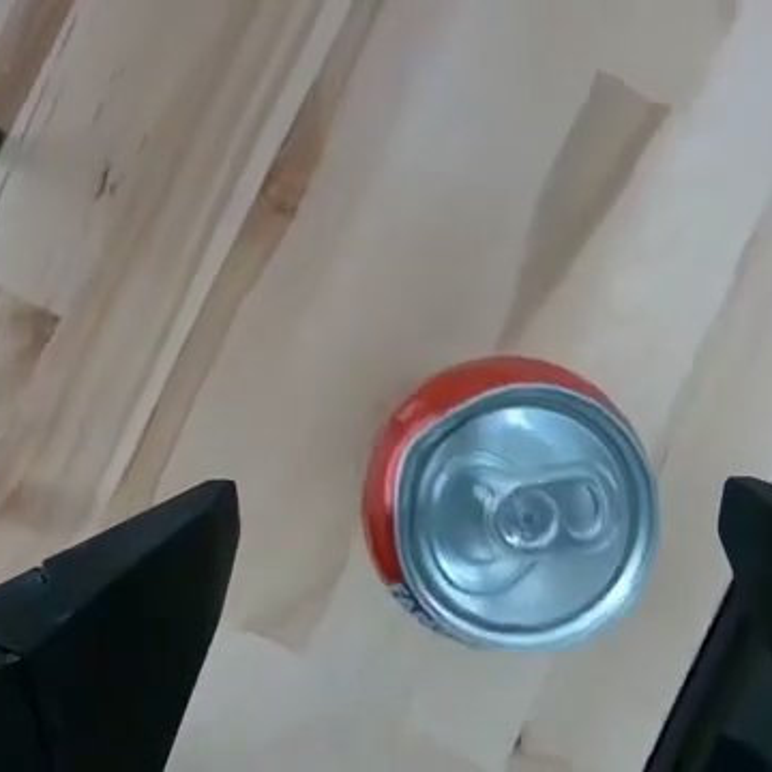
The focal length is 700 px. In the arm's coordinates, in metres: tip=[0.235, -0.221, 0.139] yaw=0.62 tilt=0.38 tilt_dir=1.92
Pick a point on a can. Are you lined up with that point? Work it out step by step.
Can: pixel (511, 492)
Spot straight below the gripper: (459, 490)
Gap right in the image ≈ 0.011 m
Gap up in the image ≈ 0.000 m
Image right, in the arm's axes = (cos(yaw), sin(yaw)) = (cos(0.62), sin(0.62)) = (0.814, 0.581)
Image up, in the arm's axes = (-sin(yaw), cos(yaw)) = (-0.581, 0.814)
Move = gap right × image right + gap up × image up = 0.011 × (0.814, 0.581) + 0.000 × (-0.581, 0.814) = (0.009, 0.006) m
New position = tip + move = (0.235, -0.221) + (0.009, 0.006) = (0.244, -0.215) m
Length of the move = √(0.009² + 0.006²) = 0.011 m
Lined up (within 0.02 m)? 0.011 < 0.02, so yes
